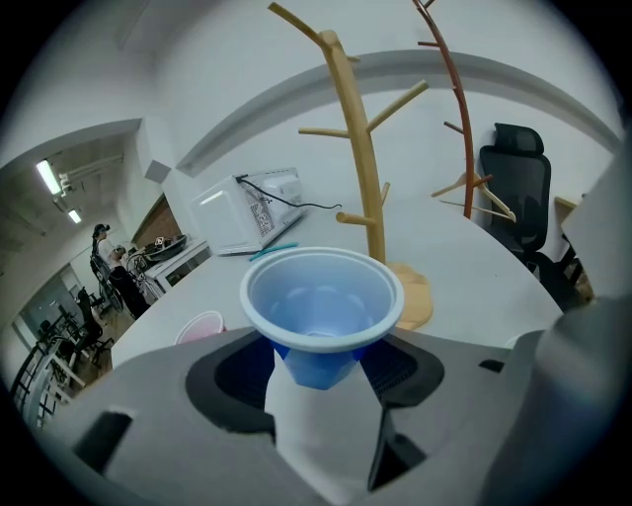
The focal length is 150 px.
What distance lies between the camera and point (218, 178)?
1074 millimetres

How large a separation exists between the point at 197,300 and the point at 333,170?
2.863ft

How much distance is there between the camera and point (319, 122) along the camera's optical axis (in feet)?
2.24

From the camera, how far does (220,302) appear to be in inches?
11.72

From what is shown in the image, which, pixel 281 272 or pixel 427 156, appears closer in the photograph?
pixel 281 272

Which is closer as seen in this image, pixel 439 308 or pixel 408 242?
pixel 439 308

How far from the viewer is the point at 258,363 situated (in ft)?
0.21

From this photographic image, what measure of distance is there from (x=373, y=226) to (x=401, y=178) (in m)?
0.78

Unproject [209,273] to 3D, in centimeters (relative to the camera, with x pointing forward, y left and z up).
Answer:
(46.4, 37.6, -8.0)

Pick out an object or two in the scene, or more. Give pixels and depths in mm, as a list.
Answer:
- blue cup [321,307]: 98 mm

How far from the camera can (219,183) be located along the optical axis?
1.238ft

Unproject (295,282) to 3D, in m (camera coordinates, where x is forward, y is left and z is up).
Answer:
(0.090, 0.012, -0.019)

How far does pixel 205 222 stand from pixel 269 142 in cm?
69.5

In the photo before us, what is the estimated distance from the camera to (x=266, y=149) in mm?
850

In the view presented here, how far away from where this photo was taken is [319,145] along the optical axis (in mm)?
754

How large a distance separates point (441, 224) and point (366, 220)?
363 mm

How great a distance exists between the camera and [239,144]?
87.7 centimetres

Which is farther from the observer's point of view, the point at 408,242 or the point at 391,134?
the point at 391,134
